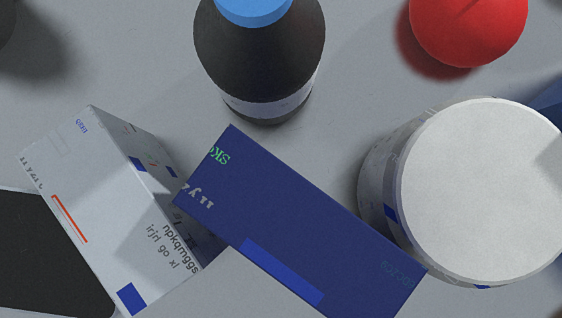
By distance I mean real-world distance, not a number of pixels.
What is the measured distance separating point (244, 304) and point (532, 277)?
17.9 centimetres

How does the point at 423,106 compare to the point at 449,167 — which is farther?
the point at 423,106

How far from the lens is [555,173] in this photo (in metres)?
0.342

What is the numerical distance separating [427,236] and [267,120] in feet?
0.497

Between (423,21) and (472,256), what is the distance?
0.162m

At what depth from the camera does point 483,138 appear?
1.126 feet

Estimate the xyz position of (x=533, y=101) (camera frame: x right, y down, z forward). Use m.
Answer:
(0.155, -0.035, 0.482)

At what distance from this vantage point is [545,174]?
13.48 inches

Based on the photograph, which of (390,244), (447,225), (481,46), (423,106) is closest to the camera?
(390,244)

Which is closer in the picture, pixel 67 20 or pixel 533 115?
pixel 533 115

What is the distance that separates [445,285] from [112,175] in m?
0.247

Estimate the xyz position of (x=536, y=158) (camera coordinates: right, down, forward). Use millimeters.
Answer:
(111, 0, 343)

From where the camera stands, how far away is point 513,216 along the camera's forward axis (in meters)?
0.342

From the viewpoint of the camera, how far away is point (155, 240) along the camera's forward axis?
0.324 meters

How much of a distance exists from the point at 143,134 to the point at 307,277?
0.169 metres

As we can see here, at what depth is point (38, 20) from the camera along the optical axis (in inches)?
19.52

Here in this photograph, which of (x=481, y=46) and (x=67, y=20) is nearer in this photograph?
(x=481, y=46)

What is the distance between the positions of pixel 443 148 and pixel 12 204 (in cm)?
27.5

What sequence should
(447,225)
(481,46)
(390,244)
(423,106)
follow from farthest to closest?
(423,106), (481,46), (447,225), (390,244)

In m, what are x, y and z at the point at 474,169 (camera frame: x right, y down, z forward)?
(0.084, 0.005, 0.343)

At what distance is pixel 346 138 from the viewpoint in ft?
1.614

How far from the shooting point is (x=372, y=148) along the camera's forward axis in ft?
1.577

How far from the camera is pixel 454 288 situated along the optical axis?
487mm
